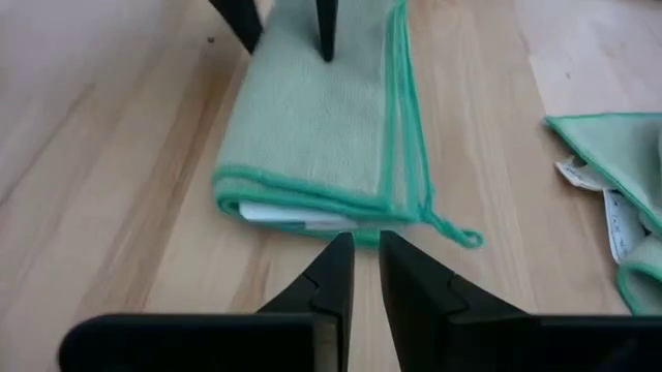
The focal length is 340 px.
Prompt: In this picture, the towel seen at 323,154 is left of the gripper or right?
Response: left

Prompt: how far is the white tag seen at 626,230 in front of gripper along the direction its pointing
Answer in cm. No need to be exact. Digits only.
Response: 9

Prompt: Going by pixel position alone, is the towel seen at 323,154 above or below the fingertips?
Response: above

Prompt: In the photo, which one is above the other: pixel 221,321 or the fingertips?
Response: the fingertips

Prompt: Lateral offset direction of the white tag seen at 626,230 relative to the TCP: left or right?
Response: right

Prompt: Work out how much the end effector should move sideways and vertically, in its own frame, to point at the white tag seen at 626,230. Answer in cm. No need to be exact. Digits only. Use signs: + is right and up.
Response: 17, -4

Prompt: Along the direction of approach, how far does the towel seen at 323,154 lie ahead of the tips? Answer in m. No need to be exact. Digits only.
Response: 0.06

